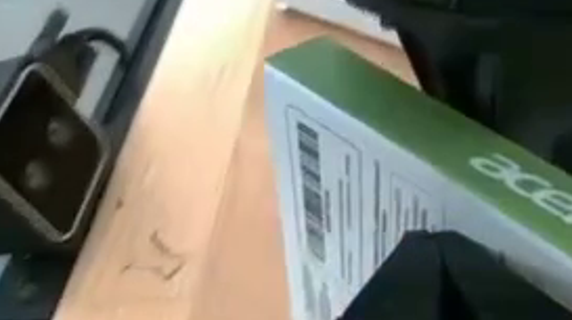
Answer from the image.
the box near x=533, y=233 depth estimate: 89 millimetres.
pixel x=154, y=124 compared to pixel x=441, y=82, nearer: Pixel x=441, y=82.
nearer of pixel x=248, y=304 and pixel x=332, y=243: Pixel x=332, y=243.
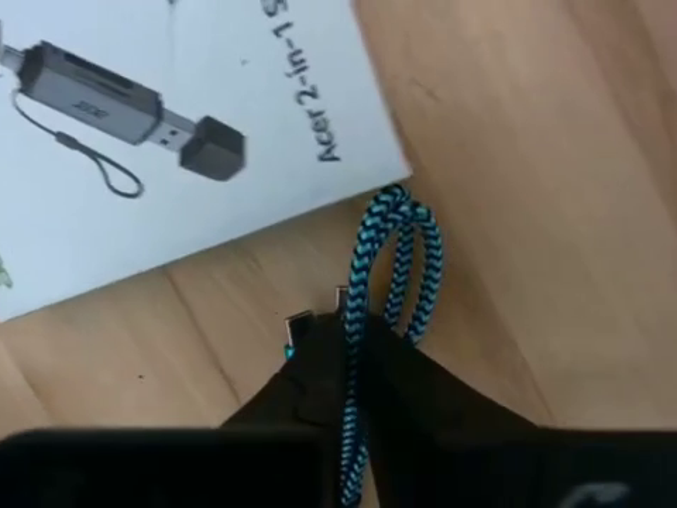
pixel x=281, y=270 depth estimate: 103 millimetres.
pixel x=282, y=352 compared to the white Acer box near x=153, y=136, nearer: The white Acer box near x=153, y=136.
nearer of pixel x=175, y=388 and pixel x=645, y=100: Pixel x=645, y=100.
